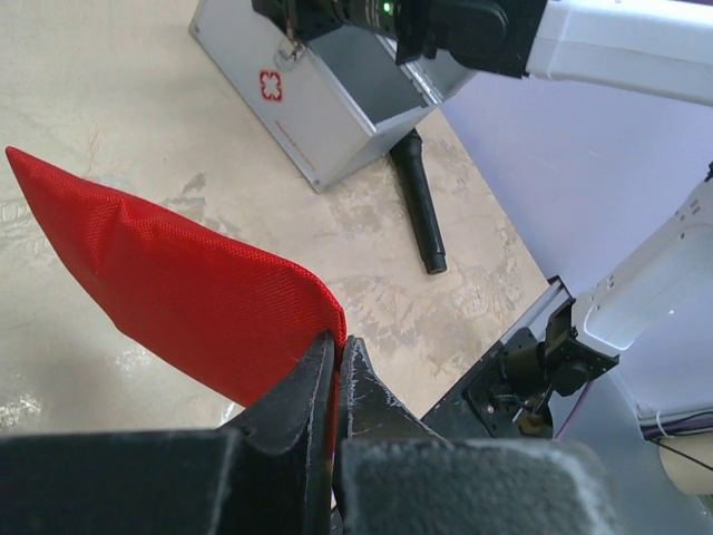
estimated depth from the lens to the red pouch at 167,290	17.1 centimetres
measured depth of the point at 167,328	18.7 centimetres
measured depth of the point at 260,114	51.7 centimetres
